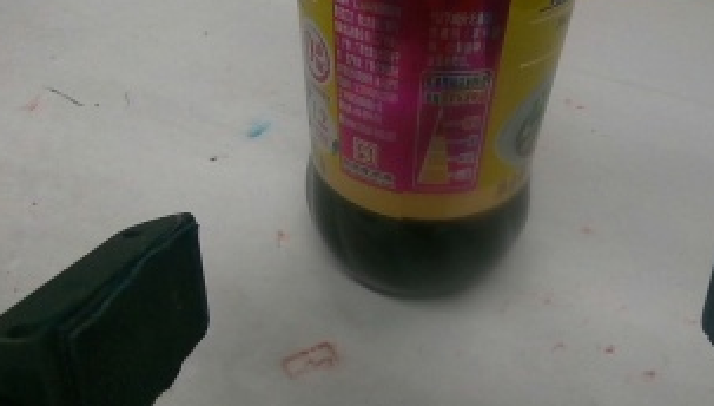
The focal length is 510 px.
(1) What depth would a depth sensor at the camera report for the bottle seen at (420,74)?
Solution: 4.0 in.
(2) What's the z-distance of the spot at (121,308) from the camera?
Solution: 2.6 in.
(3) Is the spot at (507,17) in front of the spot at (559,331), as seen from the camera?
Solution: Yes.
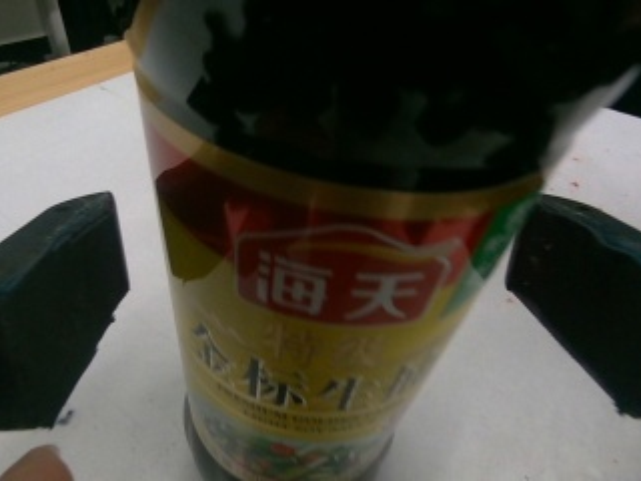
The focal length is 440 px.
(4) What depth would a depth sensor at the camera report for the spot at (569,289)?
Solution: 3.3 in.
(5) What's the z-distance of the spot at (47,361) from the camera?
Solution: 2.5 in.
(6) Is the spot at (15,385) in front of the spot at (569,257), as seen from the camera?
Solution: Yes.
